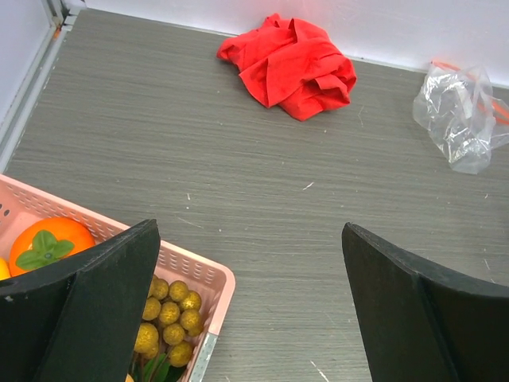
**Question:** Relative to the hand, does the orange @ 53,239 fall on the left or right? Reply in plain English.
**Answer:** Left!

**Question:** You're trying to reach the basket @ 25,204. Move left or right? Reply in plain English.
**Answer:** left

